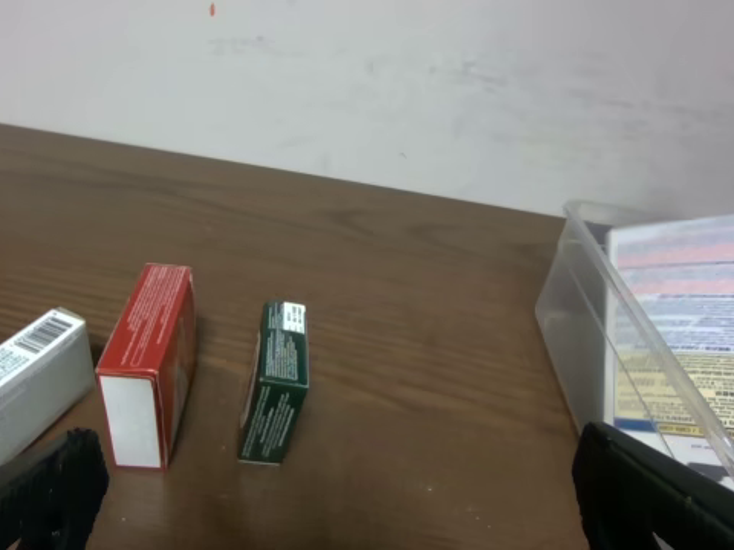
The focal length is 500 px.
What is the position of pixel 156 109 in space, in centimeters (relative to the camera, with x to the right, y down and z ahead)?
(-25.0, -19.7, 56.9)

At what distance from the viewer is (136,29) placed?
523mm

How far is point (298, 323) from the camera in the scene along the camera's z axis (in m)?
0.269

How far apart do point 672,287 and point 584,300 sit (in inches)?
2.44

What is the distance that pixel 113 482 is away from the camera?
9.51 inches

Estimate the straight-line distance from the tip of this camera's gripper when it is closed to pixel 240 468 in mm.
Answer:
192

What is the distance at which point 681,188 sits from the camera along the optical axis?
591 mm

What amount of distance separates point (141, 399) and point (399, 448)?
15.0cm

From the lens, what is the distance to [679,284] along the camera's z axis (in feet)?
1.167

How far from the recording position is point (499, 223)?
576 mm

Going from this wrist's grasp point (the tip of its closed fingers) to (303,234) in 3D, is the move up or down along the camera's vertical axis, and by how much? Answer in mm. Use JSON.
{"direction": "up", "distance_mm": 74}

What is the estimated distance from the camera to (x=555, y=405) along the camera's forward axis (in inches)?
13.72

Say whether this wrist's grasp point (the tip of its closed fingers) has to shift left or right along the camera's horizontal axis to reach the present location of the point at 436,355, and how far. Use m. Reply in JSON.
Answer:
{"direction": "right", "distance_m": 0.059}

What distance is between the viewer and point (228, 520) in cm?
23.8

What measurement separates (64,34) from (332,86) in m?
0.307

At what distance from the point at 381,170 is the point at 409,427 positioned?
14.24 inches

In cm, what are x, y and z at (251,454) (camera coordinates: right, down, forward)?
(-6.3, 9.7, 26.3)

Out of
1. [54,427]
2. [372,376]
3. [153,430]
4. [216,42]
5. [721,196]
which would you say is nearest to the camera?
[153,430]

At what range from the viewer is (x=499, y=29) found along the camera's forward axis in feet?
1.672

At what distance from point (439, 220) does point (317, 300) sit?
0.215m

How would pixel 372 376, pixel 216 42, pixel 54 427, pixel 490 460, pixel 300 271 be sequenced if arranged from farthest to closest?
pixel 216 42
pixel 300 271
pixel 372 376
pixel 490 460
pixel 54 427

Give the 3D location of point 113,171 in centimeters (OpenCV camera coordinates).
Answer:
(-28.1, -11.4, 52.8)

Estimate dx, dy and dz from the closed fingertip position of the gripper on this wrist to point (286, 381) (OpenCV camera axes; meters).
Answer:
(-0.030, 0.017, 0.141)

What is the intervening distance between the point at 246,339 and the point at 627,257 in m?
0.285

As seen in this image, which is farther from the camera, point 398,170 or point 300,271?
point 398,170

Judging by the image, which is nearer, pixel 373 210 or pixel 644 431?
pixel 644 431

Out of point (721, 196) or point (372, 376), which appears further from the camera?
point (721, 196)
